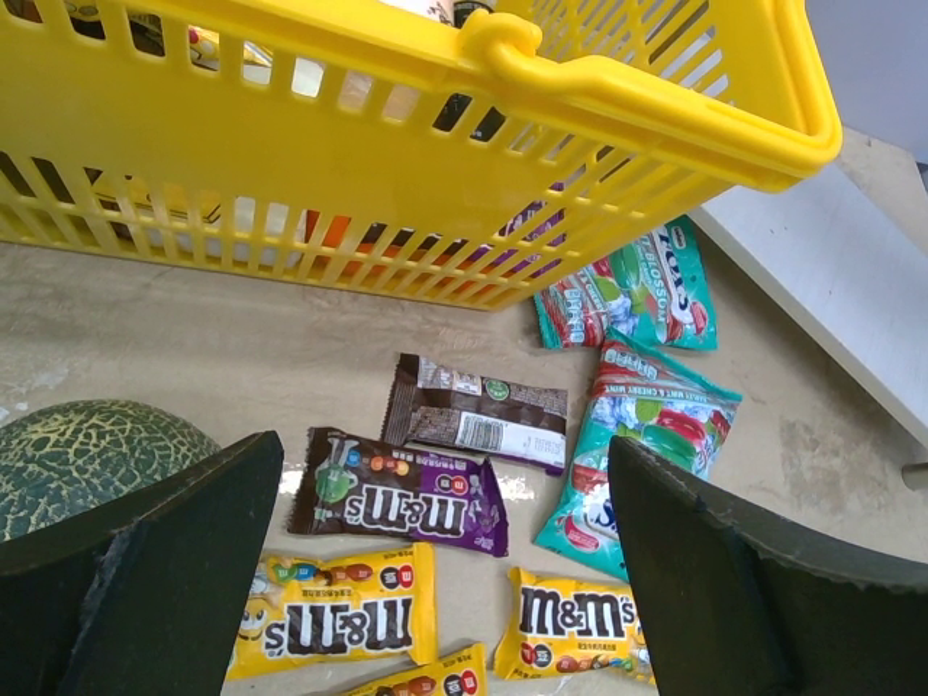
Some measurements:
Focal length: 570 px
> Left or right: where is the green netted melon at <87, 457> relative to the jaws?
Left.
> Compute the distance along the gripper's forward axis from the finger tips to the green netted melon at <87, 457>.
2.2 centimetres.
